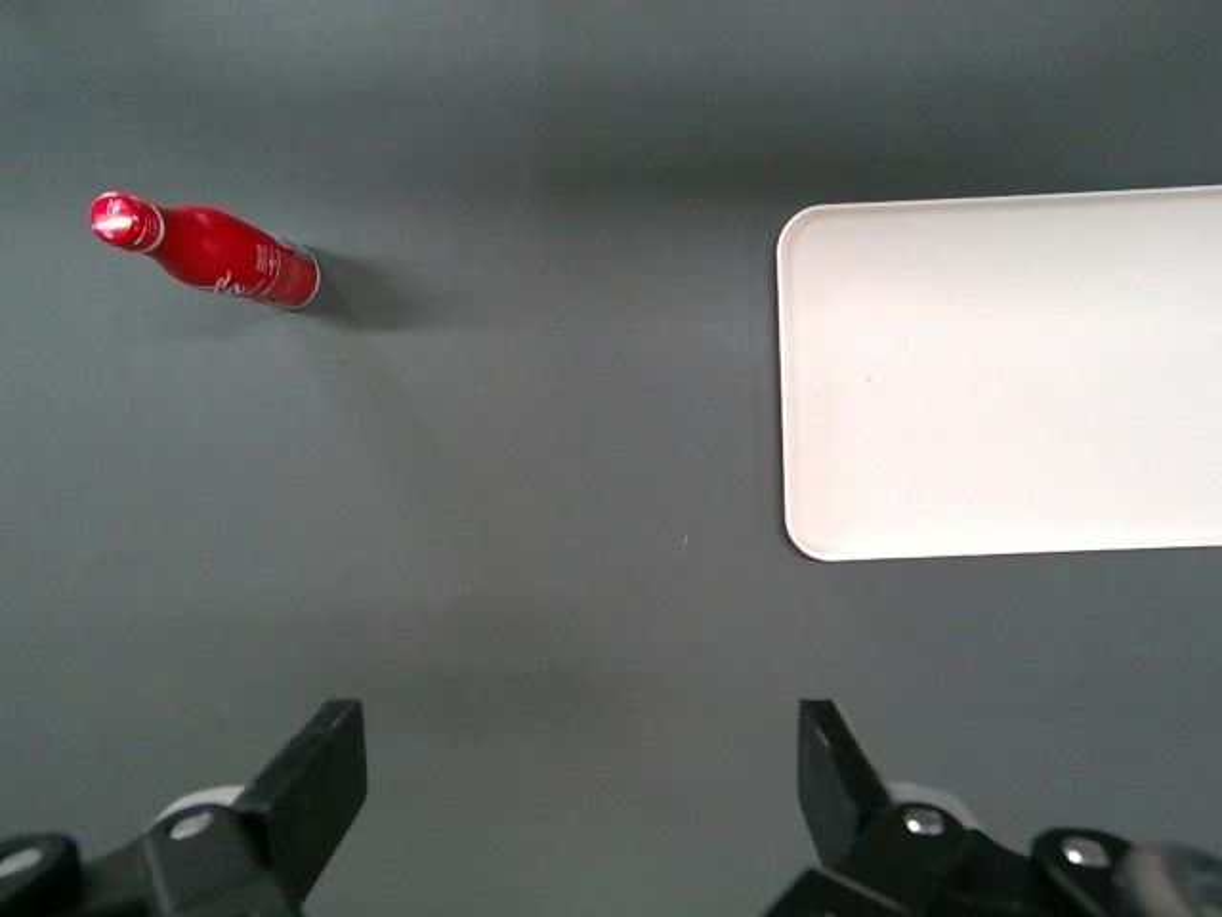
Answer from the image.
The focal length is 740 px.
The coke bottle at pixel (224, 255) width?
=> Around 5.2 cm, I'd say.
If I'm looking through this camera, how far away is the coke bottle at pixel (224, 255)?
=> That's 45.1 cm.
